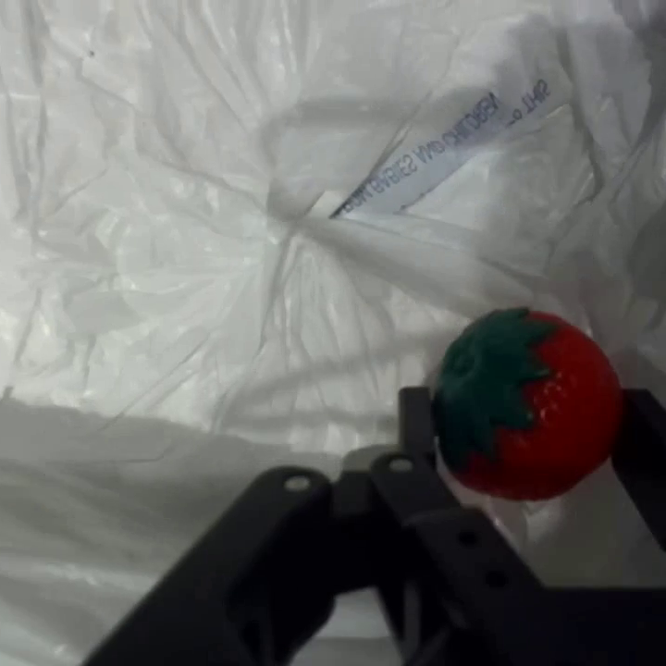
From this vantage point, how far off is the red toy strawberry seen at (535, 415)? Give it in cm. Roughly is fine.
15cm.
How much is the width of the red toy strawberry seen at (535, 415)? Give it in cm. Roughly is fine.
4cm.
